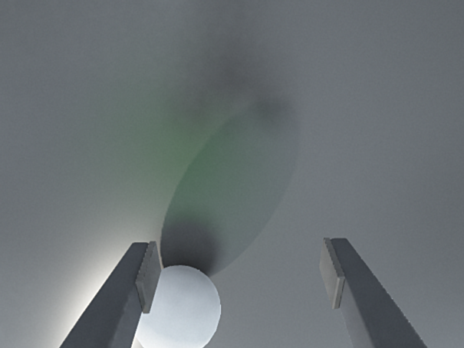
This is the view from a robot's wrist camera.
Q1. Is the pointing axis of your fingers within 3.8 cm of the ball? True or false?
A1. false

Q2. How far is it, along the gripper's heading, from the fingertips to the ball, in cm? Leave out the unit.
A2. 2.9

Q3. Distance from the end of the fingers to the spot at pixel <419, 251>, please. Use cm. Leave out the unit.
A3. 16.8

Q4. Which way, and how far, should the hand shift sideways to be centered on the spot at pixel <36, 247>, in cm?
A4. left by 13.5

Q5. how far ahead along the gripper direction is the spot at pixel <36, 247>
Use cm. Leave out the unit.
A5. 7.3

